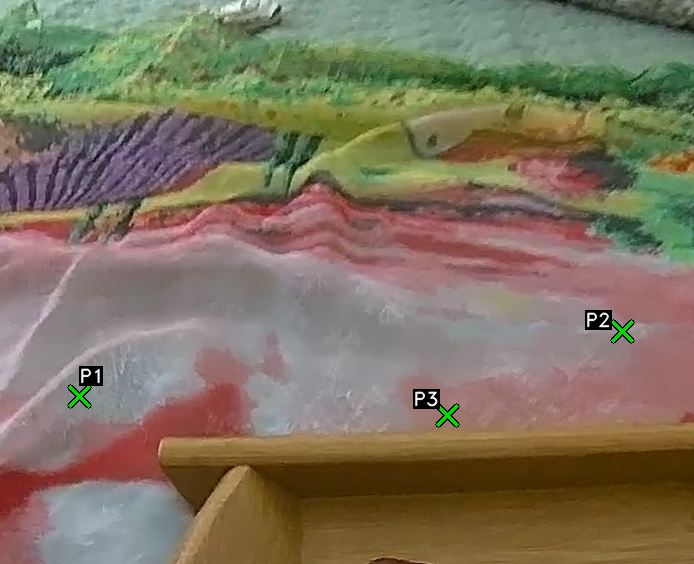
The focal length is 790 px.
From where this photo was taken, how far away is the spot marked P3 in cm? The camera is separated from the spot marked P3 by 27.5 centimetres.
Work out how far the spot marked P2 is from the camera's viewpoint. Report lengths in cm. The distance from the camera to the spot marked P2 comes out to 30.9 centimetres.
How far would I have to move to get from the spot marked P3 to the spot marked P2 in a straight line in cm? distance from the spot marked P3 to the spot marked P2 is roughly 8.9 centimetres
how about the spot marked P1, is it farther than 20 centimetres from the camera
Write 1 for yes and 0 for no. 1
